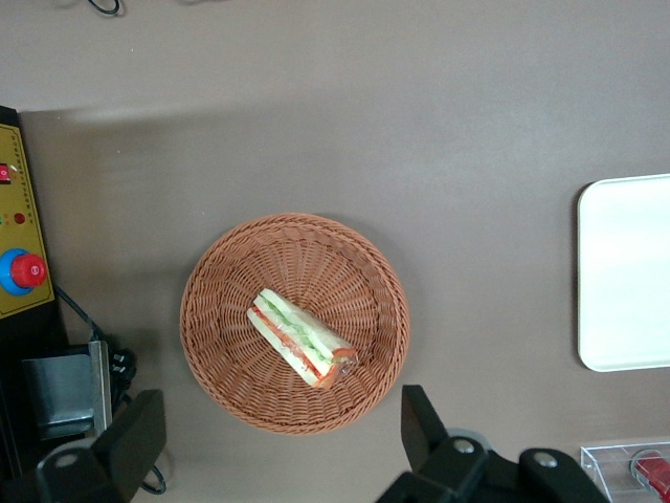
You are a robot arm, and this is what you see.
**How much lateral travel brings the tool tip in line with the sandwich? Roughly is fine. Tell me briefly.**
Something like 28 millimeters to the left.

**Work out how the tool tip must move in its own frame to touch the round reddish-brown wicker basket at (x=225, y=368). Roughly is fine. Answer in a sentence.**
Move the gripper 140 millimeters to the left, 164 millimeters down and 371 millimeters forward.

